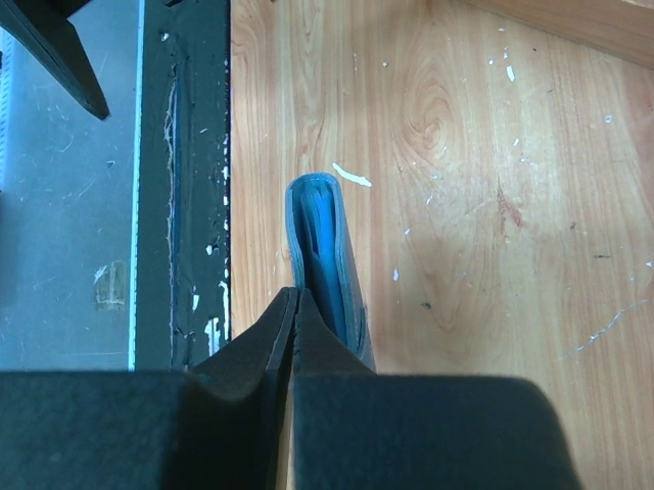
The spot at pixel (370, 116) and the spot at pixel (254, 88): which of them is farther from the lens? It's the spot at pixel (254, 88).
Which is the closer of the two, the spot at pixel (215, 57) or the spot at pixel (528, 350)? Going with the spot at pixel (528, 350).
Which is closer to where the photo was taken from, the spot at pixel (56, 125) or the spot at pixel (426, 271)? The closer one is the spot at pixel (426, 271).
